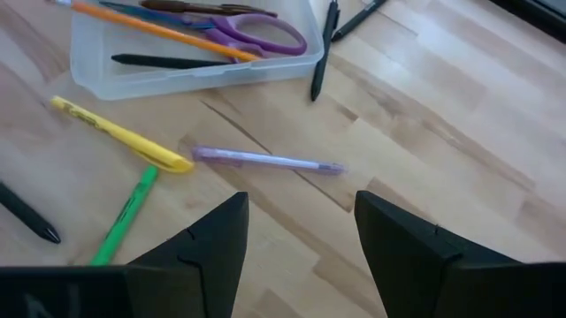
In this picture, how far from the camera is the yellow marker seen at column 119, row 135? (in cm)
about 24.4 cm
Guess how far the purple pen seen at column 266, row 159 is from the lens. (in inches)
about 10.0 in
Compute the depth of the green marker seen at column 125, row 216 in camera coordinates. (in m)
about 0.220 m
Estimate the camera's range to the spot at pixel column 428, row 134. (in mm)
about 287 mm
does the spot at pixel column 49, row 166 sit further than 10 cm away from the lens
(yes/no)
yes
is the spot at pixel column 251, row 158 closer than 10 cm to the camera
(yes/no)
no
